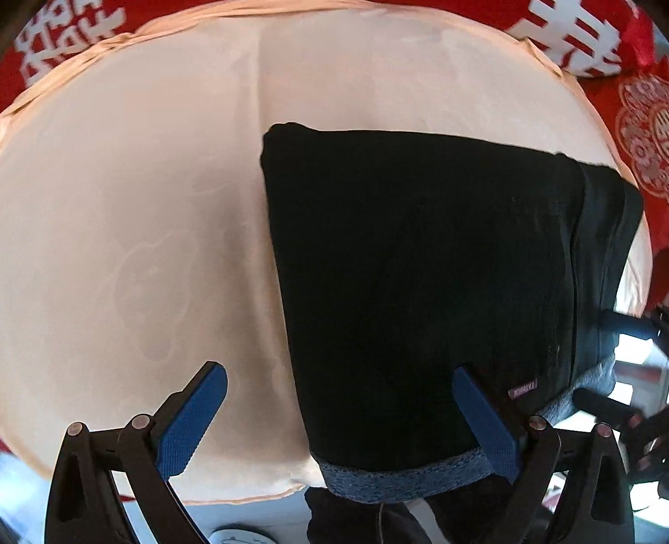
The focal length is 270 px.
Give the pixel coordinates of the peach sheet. (129, 230)
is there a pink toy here No
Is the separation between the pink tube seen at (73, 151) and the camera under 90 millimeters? Can't see any pink tube
